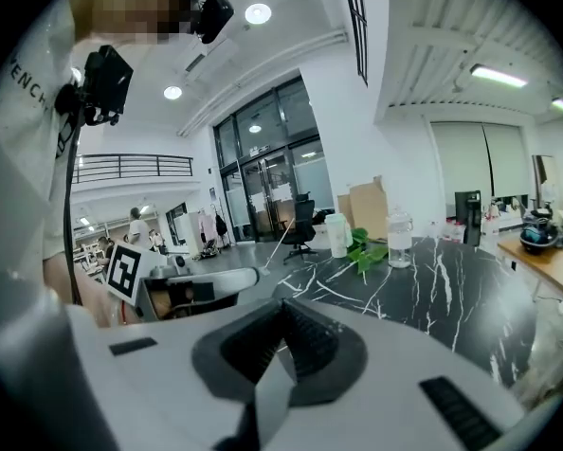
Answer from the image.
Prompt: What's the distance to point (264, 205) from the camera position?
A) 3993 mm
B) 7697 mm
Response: A

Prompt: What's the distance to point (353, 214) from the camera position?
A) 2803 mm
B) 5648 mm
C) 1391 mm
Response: A

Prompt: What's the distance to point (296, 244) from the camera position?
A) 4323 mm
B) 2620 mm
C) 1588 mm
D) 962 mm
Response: B

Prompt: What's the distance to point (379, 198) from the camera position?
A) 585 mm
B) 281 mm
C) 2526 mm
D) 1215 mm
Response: C

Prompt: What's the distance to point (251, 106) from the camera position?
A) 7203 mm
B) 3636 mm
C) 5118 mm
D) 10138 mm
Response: B

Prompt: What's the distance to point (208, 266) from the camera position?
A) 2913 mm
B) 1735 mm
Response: A

